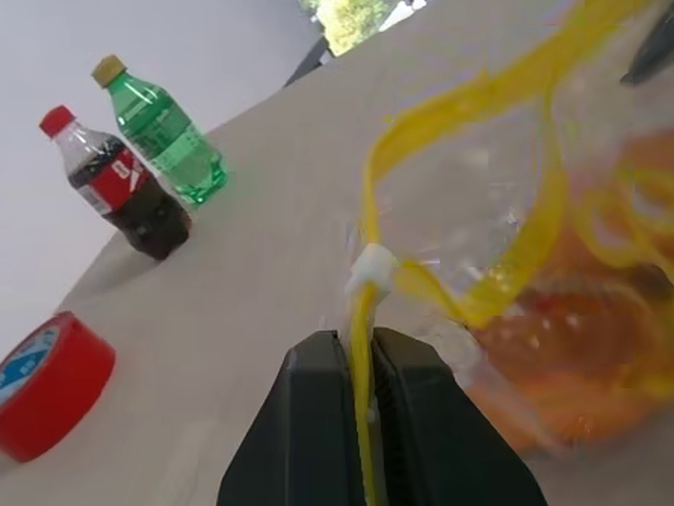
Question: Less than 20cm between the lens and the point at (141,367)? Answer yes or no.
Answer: No.

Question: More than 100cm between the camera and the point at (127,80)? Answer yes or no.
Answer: No.

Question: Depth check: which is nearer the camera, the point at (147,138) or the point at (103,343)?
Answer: point at (103,343)

